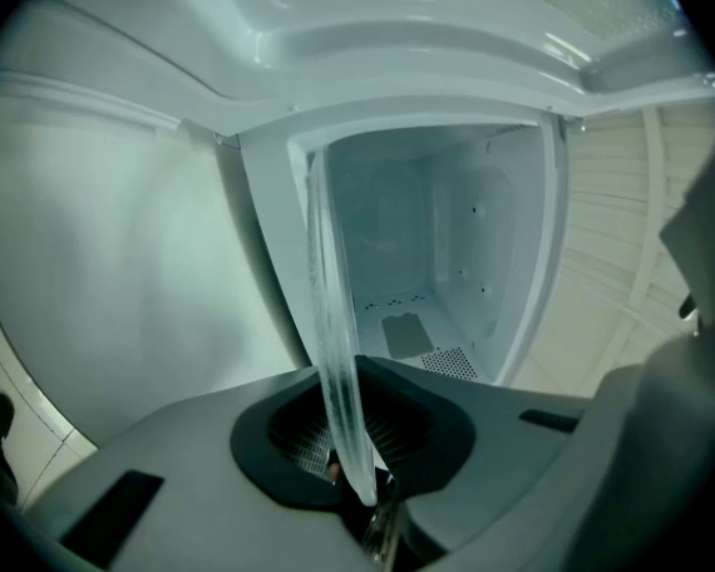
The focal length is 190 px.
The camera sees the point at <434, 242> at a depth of 33 cm.
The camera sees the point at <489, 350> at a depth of 22 cm.
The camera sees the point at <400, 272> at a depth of 37 cm.
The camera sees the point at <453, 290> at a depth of 30 cm.
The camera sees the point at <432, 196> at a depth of 29 cm.
